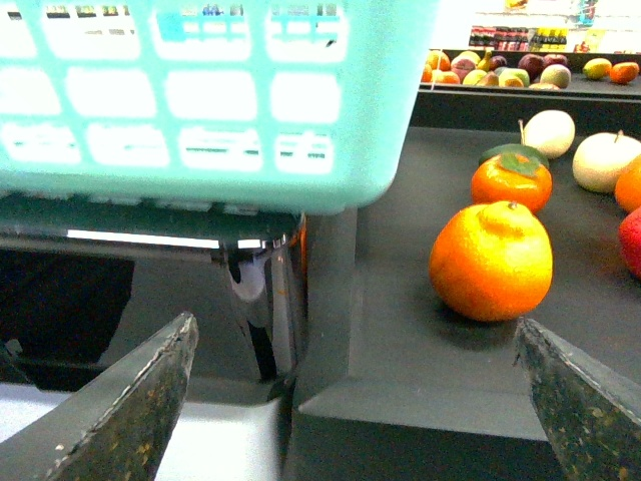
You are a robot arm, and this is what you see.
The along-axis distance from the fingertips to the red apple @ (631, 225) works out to 21.8 centimetres.
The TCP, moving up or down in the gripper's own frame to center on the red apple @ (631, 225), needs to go 8.3 centimetres down.
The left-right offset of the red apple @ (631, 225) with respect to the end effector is 25.3 centimetres to the right.
